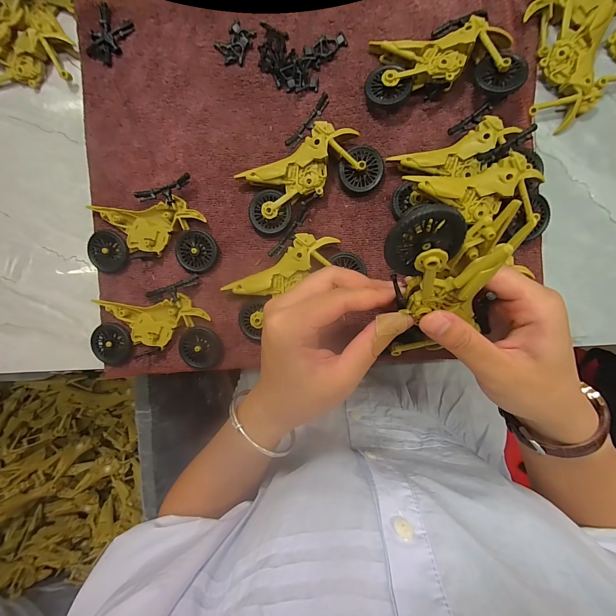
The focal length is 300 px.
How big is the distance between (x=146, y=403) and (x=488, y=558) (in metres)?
0.384

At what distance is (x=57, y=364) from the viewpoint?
0.292 meters

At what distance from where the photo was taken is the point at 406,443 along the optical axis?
0.294 meters

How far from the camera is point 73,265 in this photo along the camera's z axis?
0.284 metres

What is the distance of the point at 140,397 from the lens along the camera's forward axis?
15.27 inches

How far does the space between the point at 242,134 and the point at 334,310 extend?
0.197 metres

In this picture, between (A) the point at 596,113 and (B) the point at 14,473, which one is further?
(B) the point at 14,473

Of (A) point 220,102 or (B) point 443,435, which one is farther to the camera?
(B) point 443,435

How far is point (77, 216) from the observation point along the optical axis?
0.277m

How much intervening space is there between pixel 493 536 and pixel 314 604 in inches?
4.31

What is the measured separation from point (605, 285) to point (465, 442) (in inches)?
8.15

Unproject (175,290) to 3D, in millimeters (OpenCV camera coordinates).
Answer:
(-116, -15, 261)

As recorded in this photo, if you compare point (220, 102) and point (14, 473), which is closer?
point (220, 102)

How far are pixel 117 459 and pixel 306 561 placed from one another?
21.12 inches

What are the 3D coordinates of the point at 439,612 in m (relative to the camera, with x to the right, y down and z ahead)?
(0.064, 0.148, 0.144)

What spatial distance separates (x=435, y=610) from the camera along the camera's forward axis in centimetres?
14.5

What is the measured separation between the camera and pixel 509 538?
17.3 centimetres

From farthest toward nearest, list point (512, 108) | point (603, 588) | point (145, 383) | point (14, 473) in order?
1. point (14, 473)
2. point (145, 383)
3. point (512, 108)
4. point (603, 588)

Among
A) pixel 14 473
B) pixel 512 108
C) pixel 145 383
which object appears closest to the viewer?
pixel 512 108

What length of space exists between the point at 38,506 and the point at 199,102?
707mm

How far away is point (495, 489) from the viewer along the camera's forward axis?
20.7 cm

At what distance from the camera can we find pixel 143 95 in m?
0.267

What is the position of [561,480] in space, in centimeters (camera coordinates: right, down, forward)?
(19.2, 13.0, 22.5)
